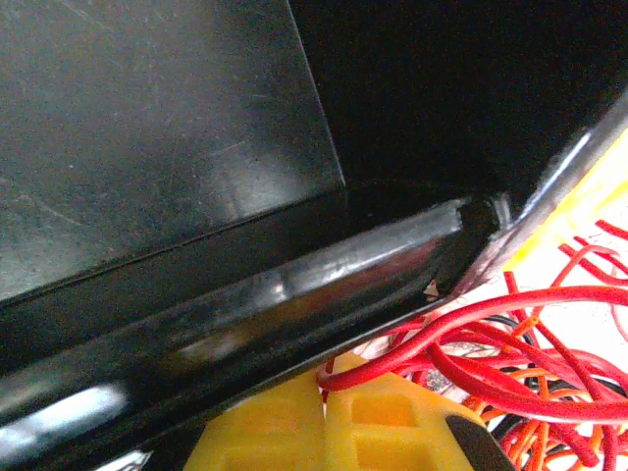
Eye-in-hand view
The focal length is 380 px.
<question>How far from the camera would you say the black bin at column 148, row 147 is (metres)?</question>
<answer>About 0.080 m.</answer>
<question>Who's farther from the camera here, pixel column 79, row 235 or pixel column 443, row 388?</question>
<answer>Pixel column 443, row 388.</answer>
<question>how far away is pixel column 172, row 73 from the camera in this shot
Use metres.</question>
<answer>About 0.082 m.</answer>
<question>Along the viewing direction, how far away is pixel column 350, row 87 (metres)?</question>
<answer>About 0.082 m.</answer>
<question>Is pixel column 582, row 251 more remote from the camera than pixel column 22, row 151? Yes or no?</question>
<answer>Yes.</answer>
